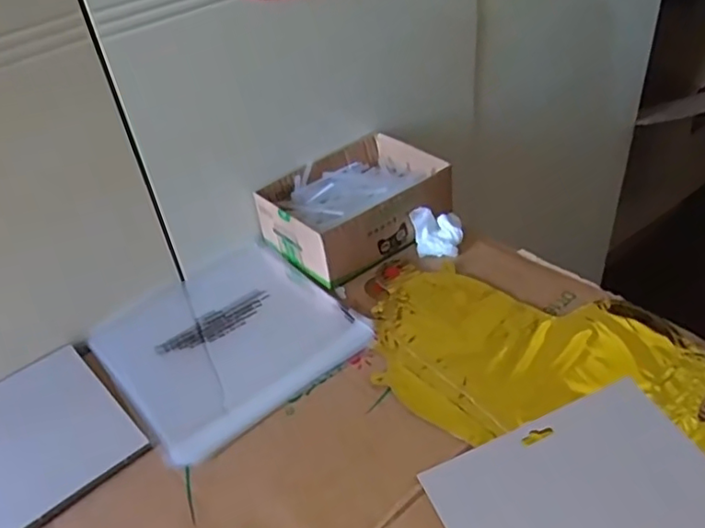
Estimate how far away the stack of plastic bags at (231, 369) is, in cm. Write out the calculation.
Edge pixels: (137, 411), (317, 285)
Actual span: about 21.5 cm
Span in the image = sqrt((317 - 137)^2 + (411 - 285)^2) = 220 px
Focal length: about 610 px
Distance from the camera = focal length * actual span / span in the image = 610 * 21.5 / 220 = 59.6 cm
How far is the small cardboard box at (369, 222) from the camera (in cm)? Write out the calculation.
Edge pixels: (279, 252), (447, 161)
Actual span: about 21.6 cm
Span in the image = sqrt((447 - 279)^2 + (252 - 161)^2) = 191 px
Distance from the camera = focal length * actual span / span in the image = 610 * 21.6 / 191 = 69.0 cm
